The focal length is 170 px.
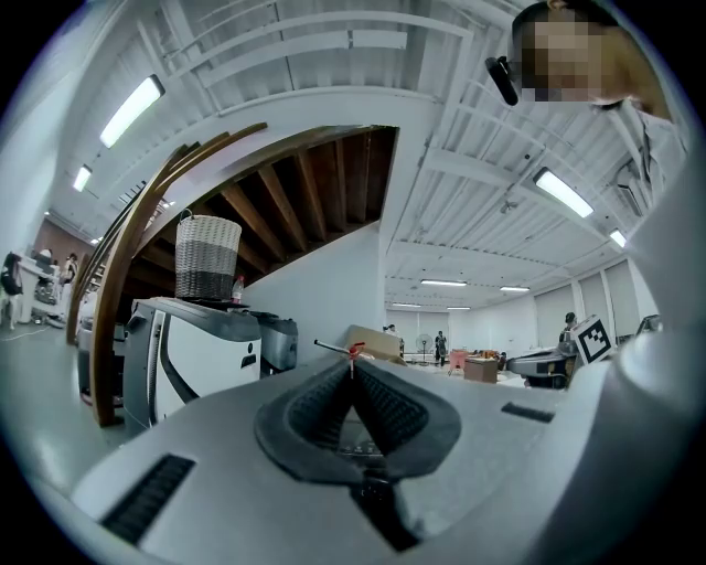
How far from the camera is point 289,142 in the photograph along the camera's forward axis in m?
0.851

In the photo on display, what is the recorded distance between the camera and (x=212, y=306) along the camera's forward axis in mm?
669

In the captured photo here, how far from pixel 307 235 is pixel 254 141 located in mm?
1141

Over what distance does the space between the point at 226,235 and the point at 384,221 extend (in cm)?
170.9

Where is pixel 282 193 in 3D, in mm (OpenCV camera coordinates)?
(-551, -701, 1201)

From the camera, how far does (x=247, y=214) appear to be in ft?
3.654

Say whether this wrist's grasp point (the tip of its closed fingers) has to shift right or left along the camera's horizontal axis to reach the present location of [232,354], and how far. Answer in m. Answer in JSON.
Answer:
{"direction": "left", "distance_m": 0.520}

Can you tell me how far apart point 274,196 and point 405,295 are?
4.700 meters

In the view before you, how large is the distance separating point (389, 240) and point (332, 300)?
1250 mm

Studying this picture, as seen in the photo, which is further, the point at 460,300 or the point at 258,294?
the point at 460,300

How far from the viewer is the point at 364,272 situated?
205.4 centimetres

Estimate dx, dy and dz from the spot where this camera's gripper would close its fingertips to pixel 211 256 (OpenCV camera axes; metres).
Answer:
(-0.719, -0.174, 0.586)

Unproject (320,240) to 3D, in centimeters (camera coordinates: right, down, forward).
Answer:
(-37.9, -49.7, 199.6)

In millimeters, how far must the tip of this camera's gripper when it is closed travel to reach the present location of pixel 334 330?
1833

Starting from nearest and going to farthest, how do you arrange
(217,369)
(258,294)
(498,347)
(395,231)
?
(217,369) → (258,294) → (395,231) → (498,347)

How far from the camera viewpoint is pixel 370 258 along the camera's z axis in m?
2.104

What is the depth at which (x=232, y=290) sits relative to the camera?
2.877 ft

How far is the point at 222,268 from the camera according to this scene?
0.748 m

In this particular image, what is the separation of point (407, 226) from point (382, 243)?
0.524 metres

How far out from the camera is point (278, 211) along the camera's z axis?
49.54 inches

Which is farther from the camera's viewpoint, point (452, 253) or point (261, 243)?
point (452, 253)

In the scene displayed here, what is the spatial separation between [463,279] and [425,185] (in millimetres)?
3636

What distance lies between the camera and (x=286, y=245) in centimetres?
184.5

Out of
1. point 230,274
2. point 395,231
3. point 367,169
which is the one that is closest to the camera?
point 230,274

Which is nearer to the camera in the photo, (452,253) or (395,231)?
(395,231)

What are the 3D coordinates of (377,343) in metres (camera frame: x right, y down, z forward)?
(0.285, 0.684, 1.716)

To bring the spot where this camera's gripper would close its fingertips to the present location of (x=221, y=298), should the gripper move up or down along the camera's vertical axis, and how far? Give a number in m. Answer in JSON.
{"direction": "down", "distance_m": 0.041}
